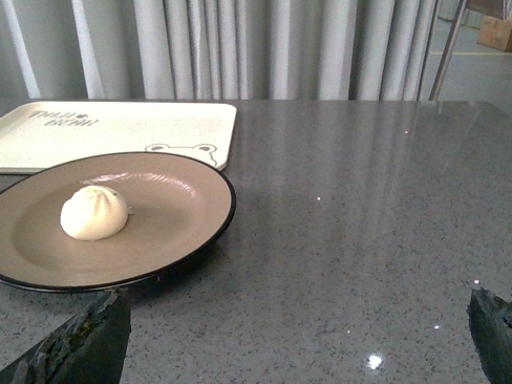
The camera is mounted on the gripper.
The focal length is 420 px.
the bun located at x=96, y=213 left-right relation to gripper:
Left.
fingertips → the plate located at x=173, y=213:
31.9 cm.
the bun located at x=96, y=213 ahead of fingertips along the tool axis:
23.2 cm.
